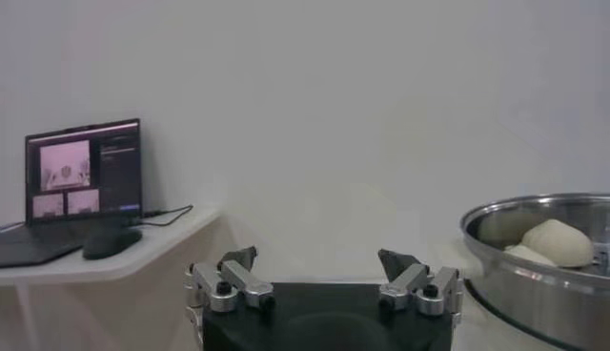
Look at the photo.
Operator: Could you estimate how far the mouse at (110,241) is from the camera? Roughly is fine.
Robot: 0.53 m
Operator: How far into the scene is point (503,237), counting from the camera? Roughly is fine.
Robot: 0.46 m
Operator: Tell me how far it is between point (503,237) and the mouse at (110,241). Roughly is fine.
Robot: 0.63 m
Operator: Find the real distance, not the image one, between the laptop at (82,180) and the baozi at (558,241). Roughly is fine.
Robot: 0.99 m
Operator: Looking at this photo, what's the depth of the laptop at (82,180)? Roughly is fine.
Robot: 0.80 m
